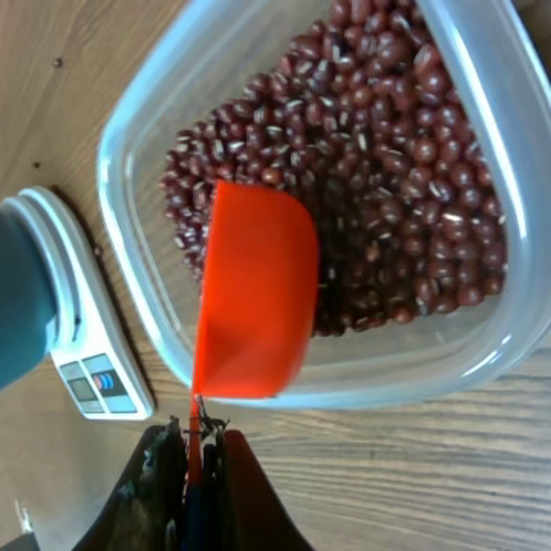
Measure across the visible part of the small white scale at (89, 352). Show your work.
True size ≈ 21.3 cm
Edges: (24, 190), (117, 418)
Apparent size = √((117 − 24)² + (418 − 190)²) = 246 px
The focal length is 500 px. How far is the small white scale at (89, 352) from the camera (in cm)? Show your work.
Distance from the camera = focal length × true size / apparent size = 500 × 21.3 / 246 = 43.3 cm
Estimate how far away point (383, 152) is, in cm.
14.6
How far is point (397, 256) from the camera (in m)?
0.149
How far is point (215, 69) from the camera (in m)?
0.155
